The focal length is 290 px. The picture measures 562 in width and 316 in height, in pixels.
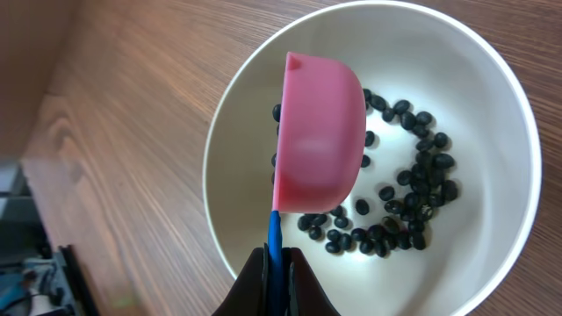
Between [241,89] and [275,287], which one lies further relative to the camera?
[241,89]

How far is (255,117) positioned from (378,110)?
85 millimetres

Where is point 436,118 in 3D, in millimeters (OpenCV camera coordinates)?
(95, -24, 170)

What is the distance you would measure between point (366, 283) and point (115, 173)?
429mm

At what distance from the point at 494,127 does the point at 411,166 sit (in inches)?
2.16

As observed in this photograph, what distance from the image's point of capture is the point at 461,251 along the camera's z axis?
144 mm

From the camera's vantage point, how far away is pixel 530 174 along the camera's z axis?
0.098m

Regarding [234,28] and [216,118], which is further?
[234,28]

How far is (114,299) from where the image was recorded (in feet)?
1.353

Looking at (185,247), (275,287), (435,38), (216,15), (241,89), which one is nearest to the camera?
(275,287)

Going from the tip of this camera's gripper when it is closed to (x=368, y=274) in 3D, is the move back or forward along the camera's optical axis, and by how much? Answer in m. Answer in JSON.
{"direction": "forward", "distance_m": 0.078}

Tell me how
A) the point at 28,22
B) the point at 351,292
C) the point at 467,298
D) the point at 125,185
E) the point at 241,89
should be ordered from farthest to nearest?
the point at 28,22
the point at 125,185
the point at 241,89
the point at 351,292
the point at 467,298

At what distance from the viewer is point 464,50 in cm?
12.0

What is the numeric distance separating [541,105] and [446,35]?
108 millimetres

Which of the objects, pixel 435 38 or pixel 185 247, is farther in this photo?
pixel 185 247

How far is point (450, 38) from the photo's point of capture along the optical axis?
122mm

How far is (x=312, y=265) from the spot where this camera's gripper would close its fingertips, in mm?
104

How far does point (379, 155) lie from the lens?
0.190 meters

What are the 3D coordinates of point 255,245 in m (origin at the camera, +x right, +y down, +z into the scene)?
(-0.015, 0.057, 0.186)

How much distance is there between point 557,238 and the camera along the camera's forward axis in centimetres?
16.6

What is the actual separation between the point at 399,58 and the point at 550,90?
0.099 metres

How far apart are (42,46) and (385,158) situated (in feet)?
2.599

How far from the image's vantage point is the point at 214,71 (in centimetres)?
35.3

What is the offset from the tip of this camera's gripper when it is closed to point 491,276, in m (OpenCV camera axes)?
(0.077, 0.008, 0.006)

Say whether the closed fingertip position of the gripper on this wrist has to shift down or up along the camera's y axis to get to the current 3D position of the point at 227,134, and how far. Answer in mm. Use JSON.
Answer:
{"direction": "up", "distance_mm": 50}

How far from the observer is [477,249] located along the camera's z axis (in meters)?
0.133

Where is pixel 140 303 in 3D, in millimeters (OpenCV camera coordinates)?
(-184, 195, 376)
